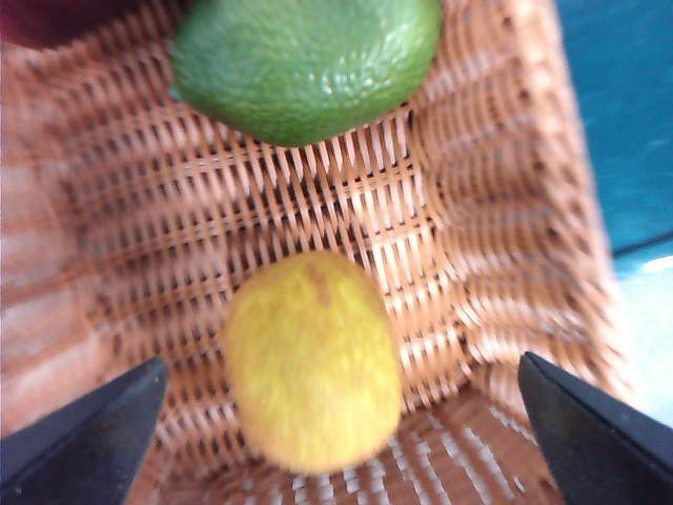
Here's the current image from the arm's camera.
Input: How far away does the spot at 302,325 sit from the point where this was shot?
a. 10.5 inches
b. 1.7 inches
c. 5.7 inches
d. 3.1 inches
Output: c. 5.7 inches
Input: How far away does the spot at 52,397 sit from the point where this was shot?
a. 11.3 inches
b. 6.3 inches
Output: b. 6.3 inches
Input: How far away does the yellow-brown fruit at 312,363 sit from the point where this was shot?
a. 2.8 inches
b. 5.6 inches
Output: b. 5.6 inches
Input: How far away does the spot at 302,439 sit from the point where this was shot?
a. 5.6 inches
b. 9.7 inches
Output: a. 5.6 inches
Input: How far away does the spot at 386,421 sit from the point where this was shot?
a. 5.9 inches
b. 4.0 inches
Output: a. 5.9 inches
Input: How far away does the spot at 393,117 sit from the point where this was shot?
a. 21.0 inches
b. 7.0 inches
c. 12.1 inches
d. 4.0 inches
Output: b. 7.0 inches
